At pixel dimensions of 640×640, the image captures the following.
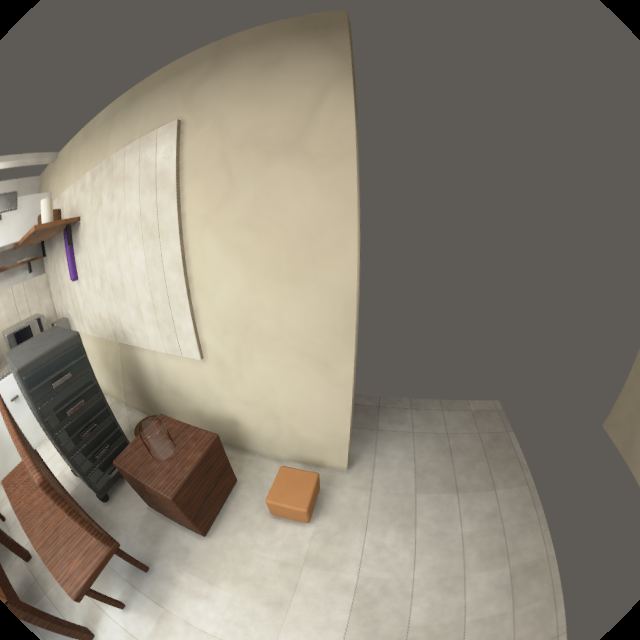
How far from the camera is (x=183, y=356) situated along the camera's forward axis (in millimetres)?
1614

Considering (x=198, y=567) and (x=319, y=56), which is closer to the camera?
(x=319, y=56)

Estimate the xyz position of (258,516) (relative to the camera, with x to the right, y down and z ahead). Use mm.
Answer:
(-415, 1326, 1339)

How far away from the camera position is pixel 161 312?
151.9 cm

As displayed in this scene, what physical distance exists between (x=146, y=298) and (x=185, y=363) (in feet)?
1.81

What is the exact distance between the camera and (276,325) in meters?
1.37

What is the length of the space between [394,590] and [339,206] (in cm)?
207.2

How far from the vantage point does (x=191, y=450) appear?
1.25 metres

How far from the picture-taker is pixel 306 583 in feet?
2.95

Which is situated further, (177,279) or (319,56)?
(177,279)

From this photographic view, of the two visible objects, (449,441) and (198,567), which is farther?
(449,441)

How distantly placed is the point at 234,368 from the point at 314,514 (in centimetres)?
113.3

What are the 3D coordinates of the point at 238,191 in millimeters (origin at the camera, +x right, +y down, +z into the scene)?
(-412, -650, 1139)

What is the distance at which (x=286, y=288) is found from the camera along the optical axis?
127.8 centimetres

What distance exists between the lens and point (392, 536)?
3.838 feet

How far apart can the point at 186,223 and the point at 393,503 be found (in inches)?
88.20

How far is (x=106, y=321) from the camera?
176.2cm

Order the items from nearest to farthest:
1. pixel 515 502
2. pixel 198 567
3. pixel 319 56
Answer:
pixel 319 56 < pixel 198 567 < pixel 515 502

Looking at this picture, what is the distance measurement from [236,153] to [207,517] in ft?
7.00

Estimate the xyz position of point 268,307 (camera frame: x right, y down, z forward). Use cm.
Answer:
(-27.4, -6.6, 134.2)

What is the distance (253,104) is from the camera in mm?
941

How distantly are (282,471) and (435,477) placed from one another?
1.15 m

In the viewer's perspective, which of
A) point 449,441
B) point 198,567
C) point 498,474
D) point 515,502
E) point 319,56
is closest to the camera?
point 319,56
